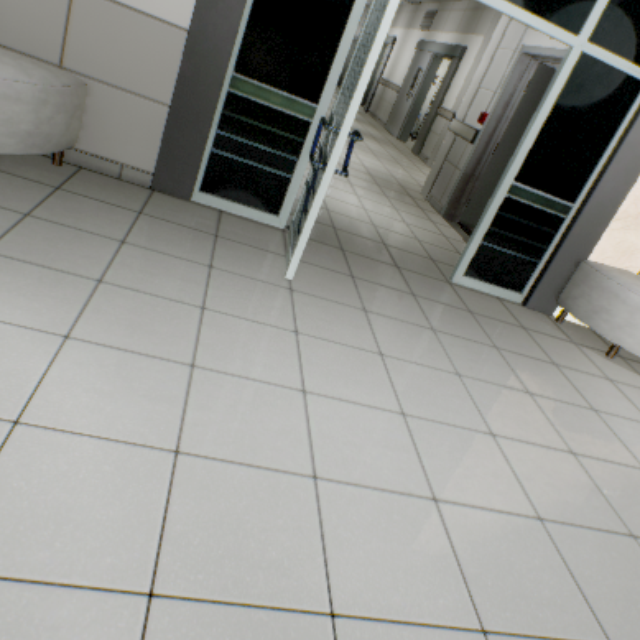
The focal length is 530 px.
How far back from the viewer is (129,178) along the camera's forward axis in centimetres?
379

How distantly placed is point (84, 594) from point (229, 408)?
857 mm

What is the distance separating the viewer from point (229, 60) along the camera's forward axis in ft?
11.3

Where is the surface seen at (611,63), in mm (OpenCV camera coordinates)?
(2157, -1908, 3740)

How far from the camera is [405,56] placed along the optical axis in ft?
46.5

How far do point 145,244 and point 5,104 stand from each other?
1.06 metres

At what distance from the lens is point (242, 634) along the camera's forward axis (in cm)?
140

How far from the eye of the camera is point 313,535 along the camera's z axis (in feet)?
5.70

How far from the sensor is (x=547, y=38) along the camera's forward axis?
17.8 ft

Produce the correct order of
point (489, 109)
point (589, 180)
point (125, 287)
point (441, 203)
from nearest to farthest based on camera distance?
point (125, 287) → point (589, 180) → point (489, 109) → point (441, 203)

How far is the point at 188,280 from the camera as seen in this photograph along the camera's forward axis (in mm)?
2866

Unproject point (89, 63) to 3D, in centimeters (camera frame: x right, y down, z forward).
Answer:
(-152, -170, 340)

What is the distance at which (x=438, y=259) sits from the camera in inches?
197

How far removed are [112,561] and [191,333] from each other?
3.85ft

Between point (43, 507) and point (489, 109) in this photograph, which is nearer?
point (43, 507)

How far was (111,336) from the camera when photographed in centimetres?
222

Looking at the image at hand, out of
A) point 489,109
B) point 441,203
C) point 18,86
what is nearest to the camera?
point 18,86

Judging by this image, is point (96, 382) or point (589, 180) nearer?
point (96, 382)

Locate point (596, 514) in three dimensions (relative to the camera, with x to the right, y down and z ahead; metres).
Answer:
(1.24, 0.86, 2.40)

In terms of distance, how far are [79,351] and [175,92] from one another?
221 cm

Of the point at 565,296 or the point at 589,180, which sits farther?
the point at 565,296

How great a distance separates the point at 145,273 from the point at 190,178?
1.33 m

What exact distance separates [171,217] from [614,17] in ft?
11.3
